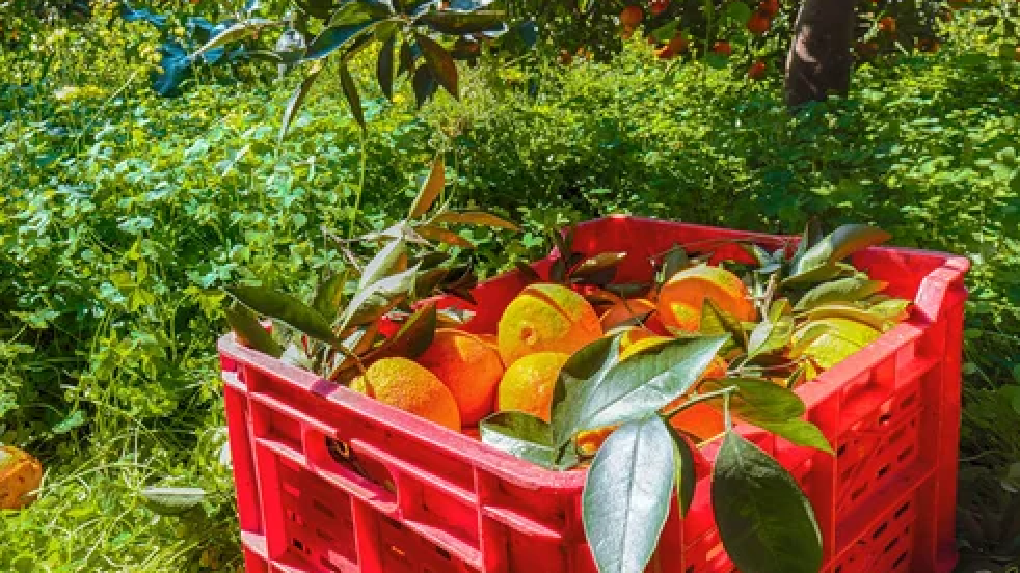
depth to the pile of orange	895 mm
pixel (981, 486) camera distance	1097 mm
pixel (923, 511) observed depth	950 mm
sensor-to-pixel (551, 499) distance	662 mm
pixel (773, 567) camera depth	603 mm
